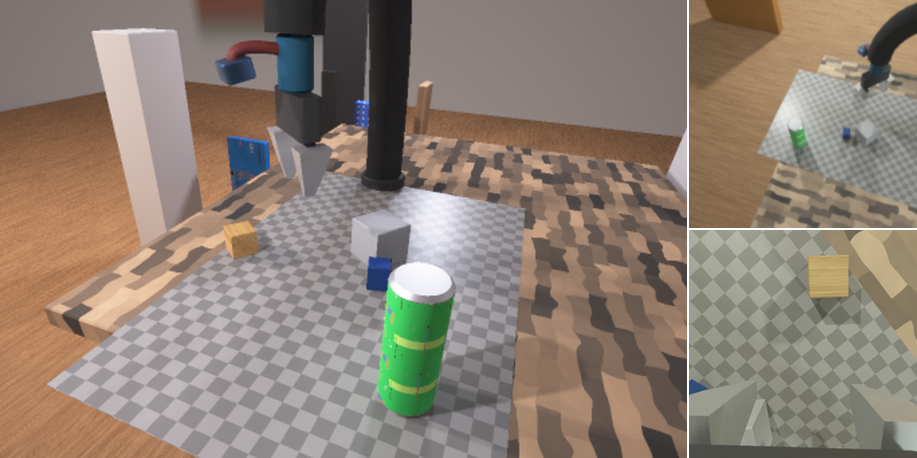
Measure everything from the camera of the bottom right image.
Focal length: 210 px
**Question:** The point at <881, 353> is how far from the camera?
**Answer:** Approx. 242 millimetres.

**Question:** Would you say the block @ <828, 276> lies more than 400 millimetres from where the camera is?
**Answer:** No.

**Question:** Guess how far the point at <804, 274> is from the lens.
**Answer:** Approx. 227 millimetres.

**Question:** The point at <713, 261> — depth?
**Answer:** Approx. 229 millimetres.

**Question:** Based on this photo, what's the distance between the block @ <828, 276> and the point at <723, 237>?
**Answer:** Approx. 121 millimetres.

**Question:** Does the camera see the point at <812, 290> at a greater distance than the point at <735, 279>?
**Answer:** No.

